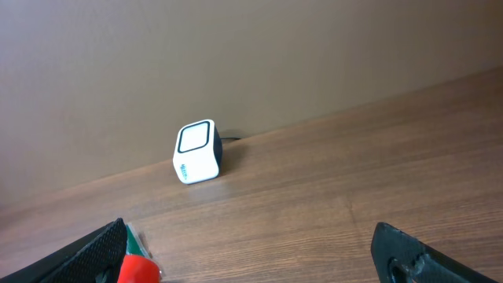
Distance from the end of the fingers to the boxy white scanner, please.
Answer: Approx. 42.6 centimetres.
